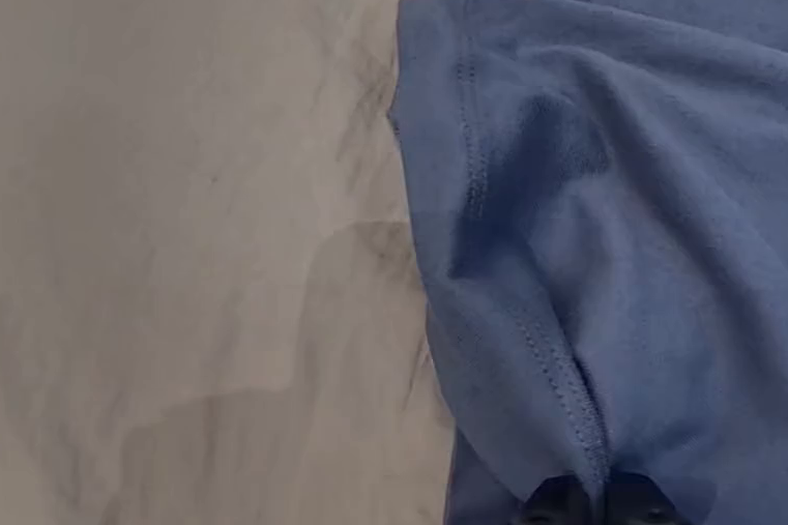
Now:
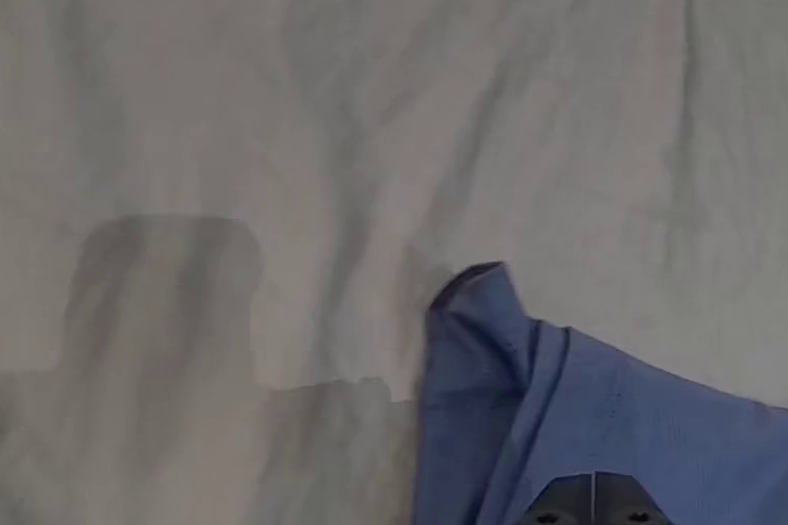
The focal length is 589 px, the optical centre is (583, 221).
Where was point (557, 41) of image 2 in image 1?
[329, 215]
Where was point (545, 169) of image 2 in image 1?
[315, 435]
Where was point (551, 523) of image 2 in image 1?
on the gripper
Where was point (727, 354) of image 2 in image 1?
out of view
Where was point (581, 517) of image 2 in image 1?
on the gripper
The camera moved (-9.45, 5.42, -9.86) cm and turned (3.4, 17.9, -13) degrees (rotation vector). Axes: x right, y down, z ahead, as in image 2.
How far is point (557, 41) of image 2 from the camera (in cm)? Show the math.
Same point in image 1: (329, 215)
Lens distortion: too large to triangulate
Depth: about 21.5 cm
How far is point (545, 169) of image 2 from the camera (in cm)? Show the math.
Same point in image 1: (315, 435)
Lens distortion: too large to triangulate
Depth: about 19.2 cm
